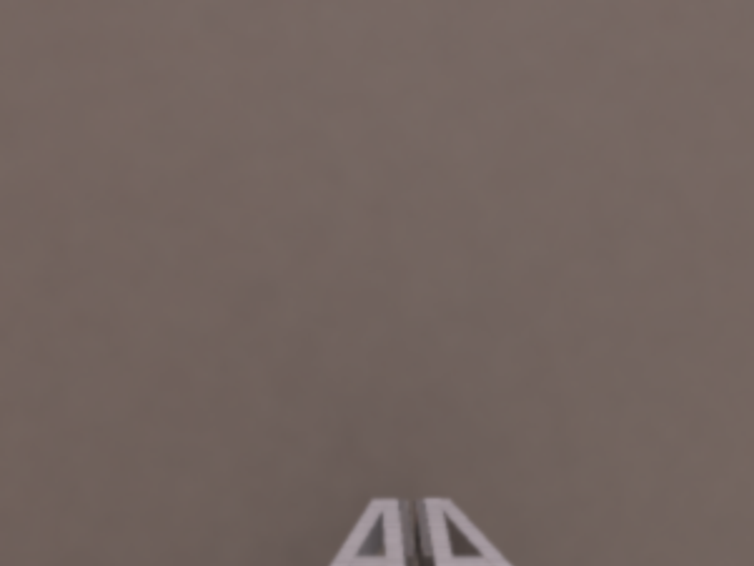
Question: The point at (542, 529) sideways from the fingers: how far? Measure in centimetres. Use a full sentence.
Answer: Taken left-right from the claw, the point at (542, 529) is located 2.4 cm right.

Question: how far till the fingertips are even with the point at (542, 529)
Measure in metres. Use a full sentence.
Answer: The forward distance from the fingertips along the gripper's axis to the point at (542, 529) is 0.009 m.

